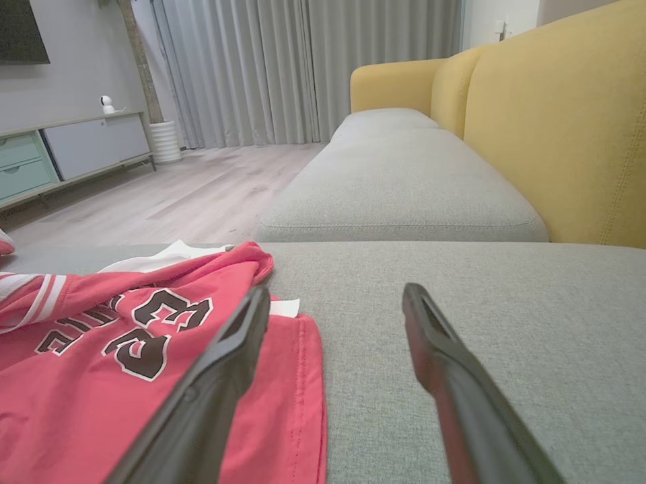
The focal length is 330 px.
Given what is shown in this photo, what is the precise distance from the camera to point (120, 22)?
10.018 ft

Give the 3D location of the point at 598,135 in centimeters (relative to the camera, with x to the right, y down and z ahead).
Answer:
(42.2, -16.4, 49.8)

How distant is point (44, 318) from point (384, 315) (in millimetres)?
282

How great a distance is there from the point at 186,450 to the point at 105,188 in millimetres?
2966

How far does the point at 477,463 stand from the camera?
0.054m

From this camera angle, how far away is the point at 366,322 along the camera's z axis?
26.9cm

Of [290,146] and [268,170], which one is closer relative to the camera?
[268,170]

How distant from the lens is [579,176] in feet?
1.773

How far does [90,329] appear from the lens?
0.289 meters

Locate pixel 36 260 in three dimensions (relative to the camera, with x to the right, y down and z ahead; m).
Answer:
(-0.419, 0.027, 0.483)

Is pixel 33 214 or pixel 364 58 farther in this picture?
pixel 364 58

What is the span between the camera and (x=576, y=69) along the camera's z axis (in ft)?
1.863

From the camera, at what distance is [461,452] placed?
0.194 ft

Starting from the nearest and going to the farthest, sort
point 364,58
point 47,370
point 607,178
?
1. point 47,370
2. point 607,178
3. point 364,58

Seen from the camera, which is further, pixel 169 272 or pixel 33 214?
pixel 33 214

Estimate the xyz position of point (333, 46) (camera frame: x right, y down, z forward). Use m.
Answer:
(0.102, -1.873, 3.302)

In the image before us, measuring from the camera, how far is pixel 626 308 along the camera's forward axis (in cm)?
26.7

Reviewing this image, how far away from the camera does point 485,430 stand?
0.189 ft

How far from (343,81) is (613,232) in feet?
10.913

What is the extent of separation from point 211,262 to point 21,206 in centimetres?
264.9

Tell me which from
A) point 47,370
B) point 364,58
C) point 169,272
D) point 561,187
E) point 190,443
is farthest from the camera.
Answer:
point 364,58

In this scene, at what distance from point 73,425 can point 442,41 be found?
12.320 feet

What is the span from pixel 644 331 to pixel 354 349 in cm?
22.8
